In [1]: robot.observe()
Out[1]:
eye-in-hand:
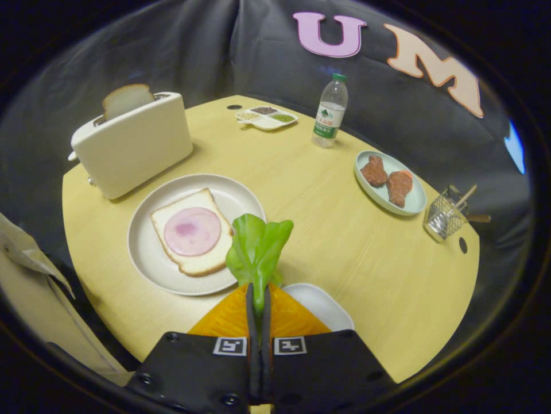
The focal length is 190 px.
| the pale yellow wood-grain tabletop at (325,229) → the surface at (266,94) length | 74 centimeters |
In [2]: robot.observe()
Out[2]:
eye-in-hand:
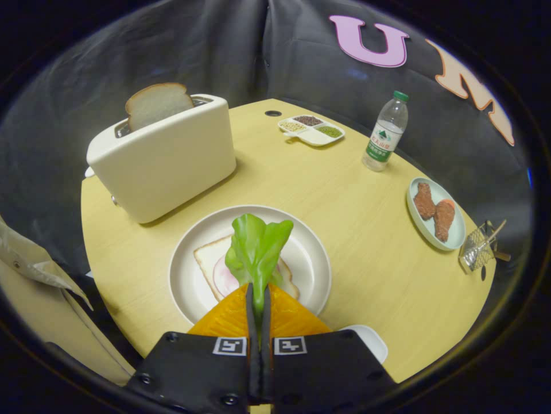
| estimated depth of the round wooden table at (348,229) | 30 centimeters |
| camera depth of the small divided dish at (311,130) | 46 centimeters |
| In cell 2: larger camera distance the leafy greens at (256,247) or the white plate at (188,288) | the white plate |
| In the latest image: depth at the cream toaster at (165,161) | 21 centimeters |
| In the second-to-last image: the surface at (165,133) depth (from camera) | 28 centimeters |
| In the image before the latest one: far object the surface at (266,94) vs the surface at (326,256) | the surface at (266,94) |
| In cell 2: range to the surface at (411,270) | 25 centimeters |
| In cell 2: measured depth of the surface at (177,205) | 28 centimeters |
